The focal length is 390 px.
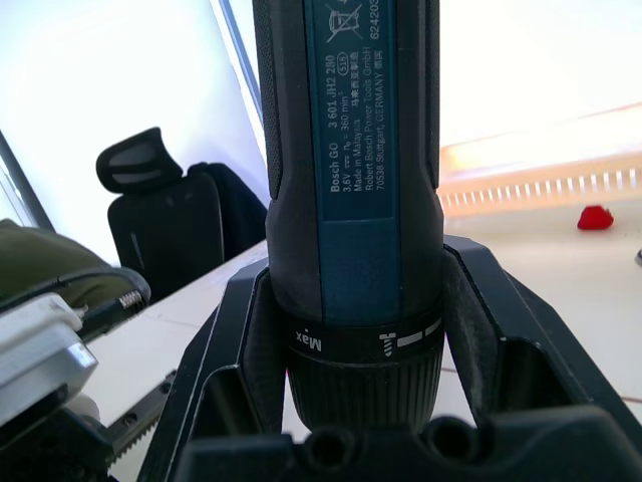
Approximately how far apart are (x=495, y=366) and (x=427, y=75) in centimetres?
4.9

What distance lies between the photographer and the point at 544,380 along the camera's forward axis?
0.194 feet

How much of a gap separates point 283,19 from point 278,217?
0.034 meters

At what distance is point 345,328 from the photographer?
75 mm

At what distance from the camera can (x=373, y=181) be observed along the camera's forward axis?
6.7cm

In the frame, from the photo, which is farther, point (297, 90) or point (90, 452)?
point (90, 452)

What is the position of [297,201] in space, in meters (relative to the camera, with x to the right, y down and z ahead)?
(-0.004, -0.007, 0.070)

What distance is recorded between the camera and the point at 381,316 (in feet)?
0.242

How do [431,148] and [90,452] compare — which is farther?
[90,452]

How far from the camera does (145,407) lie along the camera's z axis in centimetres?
17.7

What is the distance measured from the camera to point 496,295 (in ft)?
0.216

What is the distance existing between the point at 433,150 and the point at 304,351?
1.84 inches

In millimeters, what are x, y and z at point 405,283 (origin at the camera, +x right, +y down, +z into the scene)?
(16, 8, 73)

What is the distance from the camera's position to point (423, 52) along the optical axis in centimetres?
6.5

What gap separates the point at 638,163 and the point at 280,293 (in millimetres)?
441

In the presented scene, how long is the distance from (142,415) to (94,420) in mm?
23

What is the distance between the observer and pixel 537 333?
0.061m

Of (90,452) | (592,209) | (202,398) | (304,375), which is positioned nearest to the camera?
(202,398)

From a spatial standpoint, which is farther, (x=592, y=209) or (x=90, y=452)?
(x=592, y=209)

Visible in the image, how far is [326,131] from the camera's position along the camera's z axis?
6.6 cm

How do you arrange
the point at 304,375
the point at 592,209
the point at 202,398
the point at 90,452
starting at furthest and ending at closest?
the point at 592,209, the point at 90,452, the point at 304,375, the point at 202,398

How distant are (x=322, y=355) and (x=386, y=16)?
62mm

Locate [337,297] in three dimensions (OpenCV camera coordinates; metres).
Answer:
(0.003, 0.011, 0.073)
